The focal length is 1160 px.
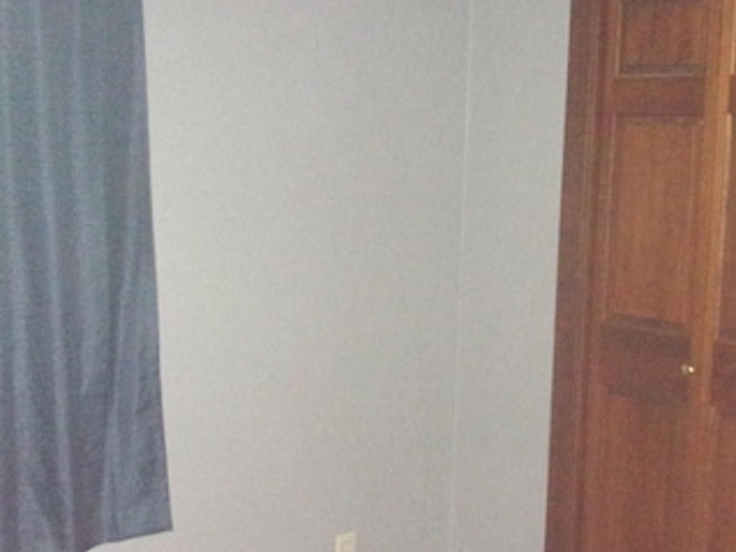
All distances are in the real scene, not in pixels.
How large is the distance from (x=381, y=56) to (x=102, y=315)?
1.22m

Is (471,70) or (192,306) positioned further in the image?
(471,70)

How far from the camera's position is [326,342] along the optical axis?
3.54m

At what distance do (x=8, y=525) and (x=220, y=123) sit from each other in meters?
1.16

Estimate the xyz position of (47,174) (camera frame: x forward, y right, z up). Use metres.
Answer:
(2.79, -0.75, 0.24)

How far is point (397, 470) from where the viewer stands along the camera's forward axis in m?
3.79

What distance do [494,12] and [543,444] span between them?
1.39 m

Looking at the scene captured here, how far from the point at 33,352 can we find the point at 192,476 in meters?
0.66

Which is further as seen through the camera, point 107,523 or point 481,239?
point 481,239

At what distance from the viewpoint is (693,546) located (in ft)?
10.7

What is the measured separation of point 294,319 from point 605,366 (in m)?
0.95

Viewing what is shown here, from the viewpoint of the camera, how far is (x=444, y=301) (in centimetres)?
384

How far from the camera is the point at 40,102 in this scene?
2.77 m

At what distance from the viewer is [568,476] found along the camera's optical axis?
3547mm

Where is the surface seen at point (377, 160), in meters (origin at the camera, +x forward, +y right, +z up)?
(3.60, 0.03, 0.36)

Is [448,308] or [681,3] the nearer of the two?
[681,3]

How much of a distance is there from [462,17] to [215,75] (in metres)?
0.98

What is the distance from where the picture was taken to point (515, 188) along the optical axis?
12.1ft

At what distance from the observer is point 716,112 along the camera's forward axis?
10.2 ft

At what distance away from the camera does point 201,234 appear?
3200 mm

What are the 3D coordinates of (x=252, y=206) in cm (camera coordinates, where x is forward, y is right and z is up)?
(331, -32, 20)
